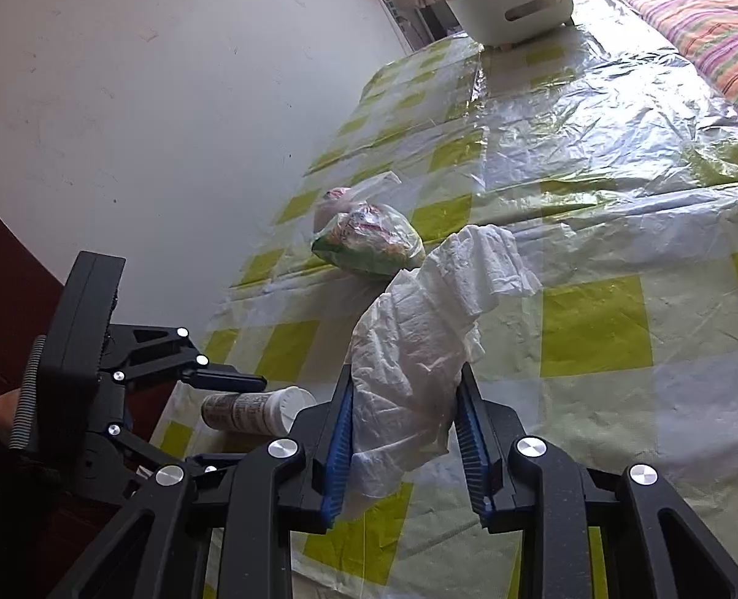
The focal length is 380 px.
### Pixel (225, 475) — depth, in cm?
7.7 cm

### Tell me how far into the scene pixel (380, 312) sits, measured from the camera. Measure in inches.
4.5 in

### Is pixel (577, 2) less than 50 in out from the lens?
Yes

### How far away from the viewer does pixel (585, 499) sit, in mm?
61 mm

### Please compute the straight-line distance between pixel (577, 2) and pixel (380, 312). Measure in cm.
84.1 cm

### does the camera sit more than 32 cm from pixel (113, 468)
No

